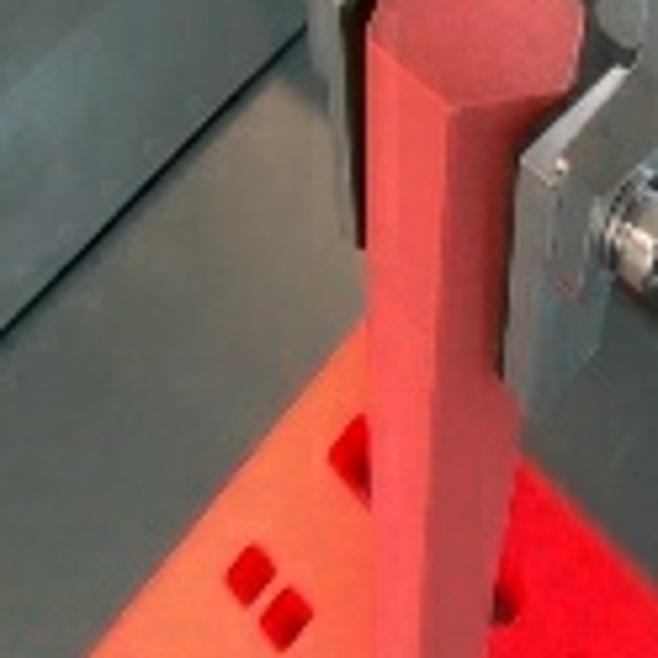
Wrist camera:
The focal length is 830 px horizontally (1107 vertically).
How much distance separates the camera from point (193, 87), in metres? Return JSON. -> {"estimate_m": 0.576}
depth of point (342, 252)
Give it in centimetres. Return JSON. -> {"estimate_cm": 52.4}
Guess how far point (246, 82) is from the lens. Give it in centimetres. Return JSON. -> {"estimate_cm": 59.0}
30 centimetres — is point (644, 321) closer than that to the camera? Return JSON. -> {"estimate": false}
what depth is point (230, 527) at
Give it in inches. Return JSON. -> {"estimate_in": 16.0}
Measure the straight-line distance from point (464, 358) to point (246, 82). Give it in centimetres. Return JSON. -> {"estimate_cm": 46.9}
